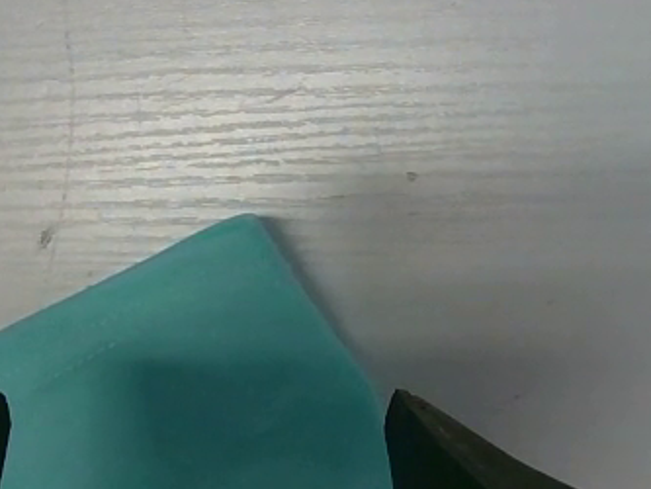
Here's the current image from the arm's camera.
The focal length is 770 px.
The estimated depth of the spot at pixel x=302, y=243 from the camera is 19 centimeters.
In camera coordinates, the spot at pixel x=321, y=194 has a depth of 19 centimeters.
The spot at pixel x=47, y=419 sits 19 centimeters from the camera.
The spot at pixel x=511, y=384 and the spot at pixel x=302, y=243 are 6 centimeters apart.
